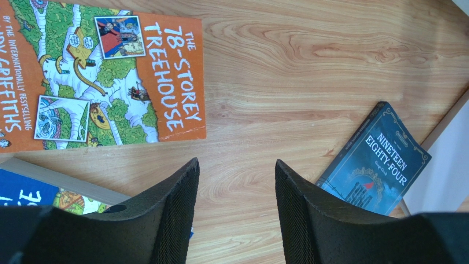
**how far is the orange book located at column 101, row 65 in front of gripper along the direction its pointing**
around 11.1 centimeters

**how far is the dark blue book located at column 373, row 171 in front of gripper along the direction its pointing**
around 12.9 centimeters

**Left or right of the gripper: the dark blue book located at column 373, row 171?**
right

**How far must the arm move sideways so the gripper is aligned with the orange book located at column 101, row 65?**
12.9 centimeters to the left

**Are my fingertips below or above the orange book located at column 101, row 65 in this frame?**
below

